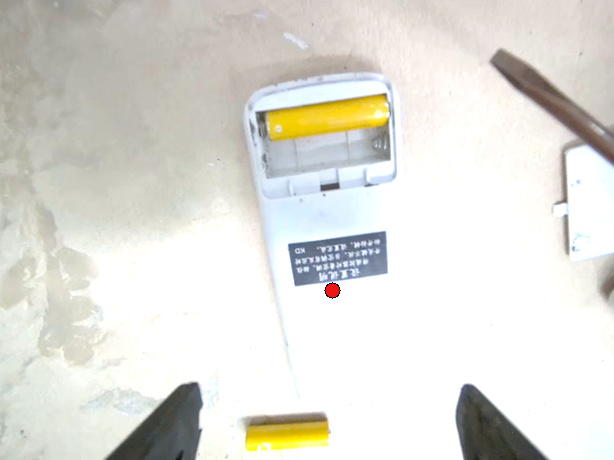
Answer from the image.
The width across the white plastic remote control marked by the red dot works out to 5.3 centimetres.
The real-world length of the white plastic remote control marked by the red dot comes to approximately 13.2 centimetres.
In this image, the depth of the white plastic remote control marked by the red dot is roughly 13.0 centimetres.
